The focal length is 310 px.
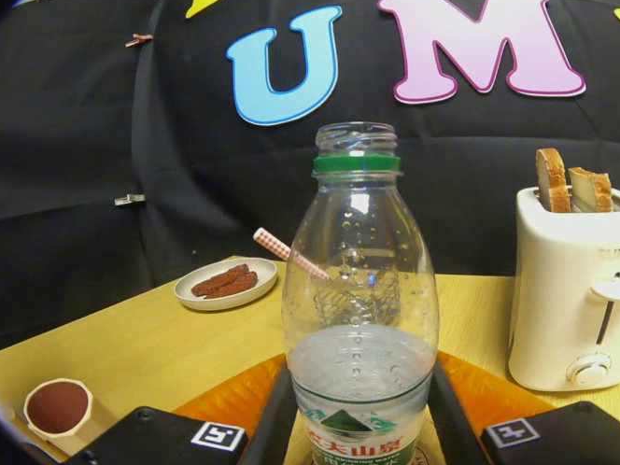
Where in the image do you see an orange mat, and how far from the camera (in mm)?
[233, 396], 102 mm

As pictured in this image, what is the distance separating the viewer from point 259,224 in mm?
767

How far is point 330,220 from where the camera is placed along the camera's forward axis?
0.100 metres

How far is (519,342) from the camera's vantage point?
16.9 cm

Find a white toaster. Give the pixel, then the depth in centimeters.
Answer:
(590, 303), 11.7 centimeters

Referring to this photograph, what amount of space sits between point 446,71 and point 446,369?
50.8 cm

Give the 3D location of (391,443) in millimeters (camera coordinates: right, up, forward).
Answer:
(29, -103, 97)

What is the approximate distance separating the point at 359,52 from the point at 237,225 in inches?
22.66

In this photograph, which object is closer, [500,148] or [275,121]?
[500,148]

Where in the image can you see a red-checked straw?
[286, 249]

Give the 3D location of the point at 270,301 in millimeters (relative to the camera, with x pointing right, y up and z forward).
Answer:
(-67, -126, 483)

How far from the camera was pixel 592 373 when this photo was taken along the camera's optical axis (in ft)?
0.381

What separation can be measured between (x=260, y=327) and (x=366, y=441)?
0.318 m

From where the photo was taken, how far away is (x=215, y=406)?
9.3 centimetres

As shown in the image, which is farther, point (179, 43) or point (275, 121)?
point (179, 43)

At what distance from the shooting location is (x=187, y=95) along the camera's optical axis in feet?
2.656

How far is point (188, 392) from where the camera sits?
26.7 centimetres

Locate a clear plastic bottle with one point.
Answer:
[360, 303]

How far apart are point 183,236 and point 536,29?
43.76 inches

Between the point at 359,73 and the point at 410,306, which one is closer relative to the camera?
the point at 410,306

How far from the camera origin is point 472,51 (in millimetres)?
368
